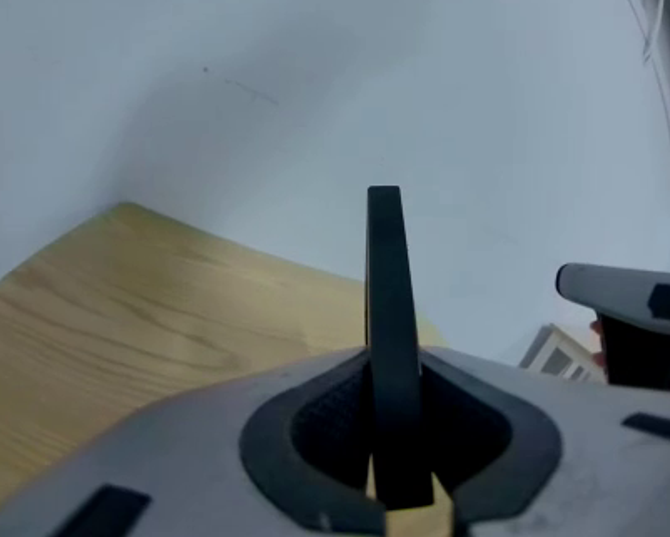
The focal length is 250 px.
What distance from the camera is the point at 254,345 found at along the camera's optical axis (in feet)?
0.913

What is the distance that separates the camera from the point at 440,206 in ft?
1.583

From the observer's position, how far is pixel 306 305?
1.266 feet

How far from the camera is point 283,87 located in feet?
1.088

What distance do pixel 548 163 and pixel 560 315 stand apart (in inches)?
30.89

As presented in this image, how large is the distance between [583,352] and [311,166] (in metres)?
1.140

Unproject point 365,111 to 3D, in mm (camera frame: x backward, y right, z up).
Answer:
(-367, 42, 261)

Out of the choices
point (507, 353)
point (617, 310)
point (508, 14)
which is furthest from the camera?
point (507, 353)

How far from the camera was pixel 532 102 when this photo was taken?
38.8cm

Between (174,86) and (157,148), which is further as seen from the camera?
(157,148)

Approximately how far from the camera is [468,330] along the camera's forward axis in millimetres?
713

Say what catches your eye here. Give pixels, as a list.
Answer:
- table (104, 306)

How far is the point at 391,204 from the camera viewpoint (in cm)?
11.1

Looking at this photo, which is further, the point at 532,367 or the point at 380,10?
the point at 532,367

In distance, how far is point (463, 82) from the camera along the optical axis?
35.5 centimetres

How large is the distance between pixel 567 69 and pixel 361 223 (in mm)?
694

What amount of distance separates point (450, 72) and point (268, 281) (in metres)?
0.491

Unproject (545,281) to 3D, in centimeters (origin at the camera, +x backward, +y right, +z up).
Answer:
(-71.2, 73.3, -8.0)
